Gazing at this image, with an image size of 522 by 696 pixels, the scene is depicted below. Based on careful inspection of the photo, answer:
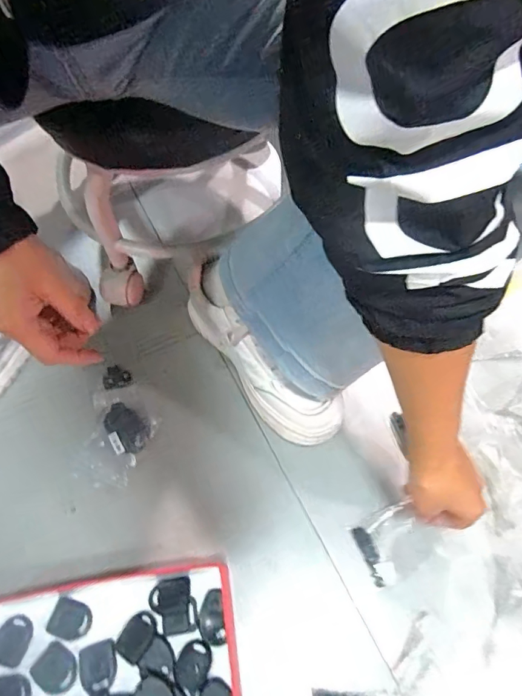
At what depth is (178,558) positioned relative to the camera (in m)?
0.45

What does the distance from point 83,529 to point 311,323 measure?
0.32m

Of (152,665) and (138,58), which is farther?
(152,665)

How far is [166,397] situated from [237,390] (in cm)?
8.5

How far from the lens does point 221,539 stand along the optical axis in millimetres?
458

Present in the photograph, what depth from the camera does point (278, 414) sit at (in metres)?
0.48

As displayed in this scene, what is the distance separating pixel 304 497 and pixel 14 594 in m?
0.30

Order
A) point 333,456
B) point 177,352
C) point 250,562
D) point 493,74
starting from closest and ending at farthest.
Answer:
point 493,74, point 250,562, point 333,456, point 177,352

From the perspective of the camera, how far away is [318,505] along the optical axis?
1.557 ft

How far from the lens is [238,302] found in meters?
0.43

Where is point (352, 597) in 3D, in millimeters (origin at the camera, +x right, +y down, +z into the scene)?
(89, 241, 433)

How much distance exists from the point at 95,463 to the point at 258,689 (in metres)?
0.27

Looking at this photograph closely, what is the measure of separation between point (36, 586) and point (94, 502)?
0.298 ft

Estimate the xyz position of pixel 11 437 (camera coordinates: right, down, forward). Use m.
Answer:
(-0.287, 0.103, 0.513)

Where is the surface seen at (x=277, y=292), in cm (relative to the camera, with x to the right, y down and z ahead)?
(1.4, -5.0, 39.8)

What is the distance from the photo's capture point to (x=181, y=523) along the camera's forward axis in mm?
465

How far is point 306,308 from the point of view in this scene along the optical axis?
390mm

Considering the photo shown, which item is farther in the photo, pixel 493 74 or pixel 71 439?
pixel 71 439

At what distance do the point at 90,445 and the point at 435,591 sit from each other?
0.39 m

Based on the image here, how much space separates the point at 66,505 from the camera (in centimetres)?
47.7

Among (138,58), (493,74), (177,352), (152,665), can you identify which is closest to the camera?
(493,74)

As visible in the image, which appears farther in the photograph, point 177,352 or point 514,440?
point 177,352

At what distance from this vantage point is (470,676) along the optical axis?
1.301 feet
